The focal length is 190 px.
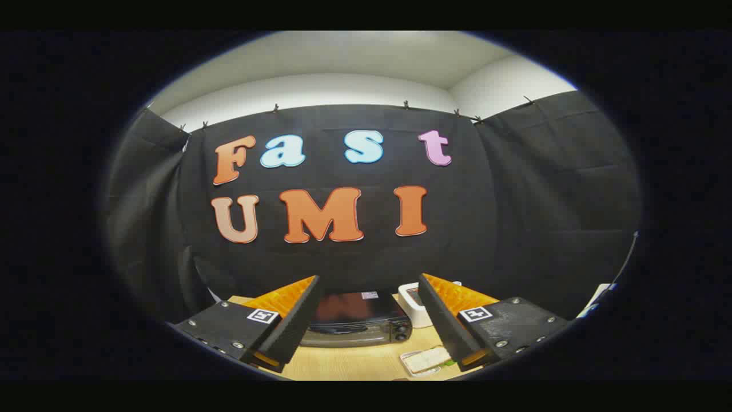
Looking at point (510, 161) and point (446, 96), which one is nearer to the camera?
point (510, 161)

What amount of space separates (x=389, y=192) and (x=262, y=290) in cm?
90.1

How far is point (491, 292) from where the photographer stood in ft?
3.231

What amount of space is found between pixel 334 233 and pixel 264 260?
1.343ft

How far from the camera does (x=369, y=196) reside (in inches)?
35.15

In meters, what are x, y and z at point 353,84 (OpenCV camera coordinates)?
(-0.200, -1.629, 1.577)

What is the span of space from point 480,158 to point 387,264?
0.945 metres

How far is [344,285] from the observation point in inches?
34.20

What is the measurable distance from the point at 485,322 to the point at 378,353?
57.3 cm

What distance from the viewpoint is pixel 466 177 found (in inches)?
38.88

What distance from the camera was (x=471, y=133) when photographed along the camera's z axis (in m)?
1.013

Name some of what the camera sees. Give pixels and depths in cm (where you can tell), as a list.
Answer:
- wooden table [349, 363]
- food [426, 360]
- black toaster oven [357, 317]: 43.4 cm

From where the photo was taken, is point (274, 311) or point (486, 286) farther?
point (486, 286)

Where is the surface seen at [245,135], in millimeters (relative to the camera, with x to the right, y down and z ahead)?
(-713, -509, 793)

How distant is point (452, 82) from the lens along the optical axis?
1687 millimetres

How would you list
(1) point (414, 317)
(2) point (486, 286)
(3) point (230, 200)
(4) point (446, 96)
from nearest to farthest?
(1) point (414, 317) < (3) point (230, 200) < (2) point (486, 286) < (4) point (446, 96)

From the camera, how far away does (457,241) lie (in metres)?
0.967

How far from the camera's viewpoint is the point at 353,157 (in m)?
0.884
